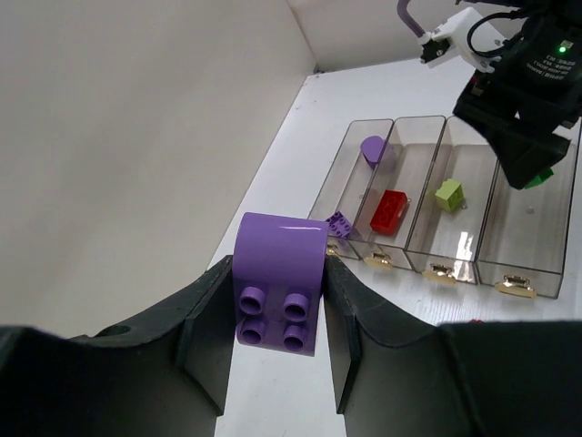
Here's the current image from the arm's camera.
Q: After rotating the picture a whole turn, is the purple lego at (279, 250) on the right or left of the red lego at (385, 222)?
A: Left.
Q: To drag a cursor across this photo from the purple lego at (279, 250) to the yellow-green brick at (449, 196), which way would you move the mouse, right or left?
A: Right.
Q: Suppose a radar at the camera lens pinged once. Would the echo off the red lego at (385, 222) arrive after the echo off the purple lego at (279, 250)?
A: Yes.
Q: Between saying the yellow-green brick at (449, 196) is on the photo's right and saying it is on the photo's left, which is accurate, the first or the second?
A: The first.
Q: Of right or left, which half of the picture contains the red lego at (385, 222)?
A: Right.
